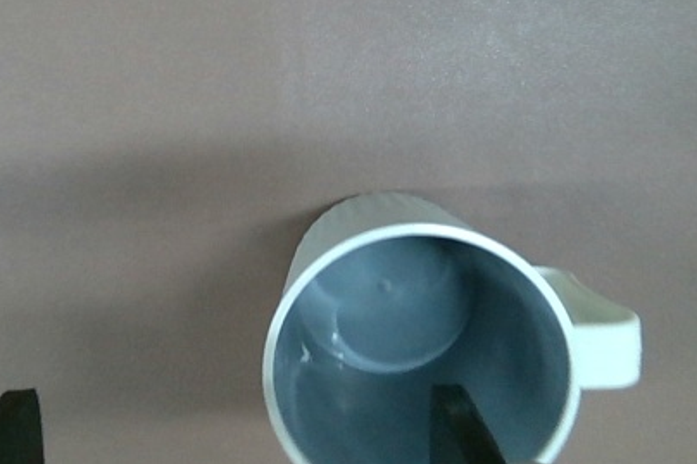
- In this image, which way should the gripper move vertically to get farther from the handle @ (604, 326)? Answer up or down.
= down
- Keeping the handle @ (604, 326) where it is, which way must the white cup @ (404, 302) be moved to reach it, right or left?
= right
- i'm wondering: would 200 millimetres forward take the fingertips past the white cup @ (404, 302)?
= yes
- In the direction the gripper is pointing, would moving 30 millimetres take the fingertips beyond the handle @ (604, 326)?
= yes
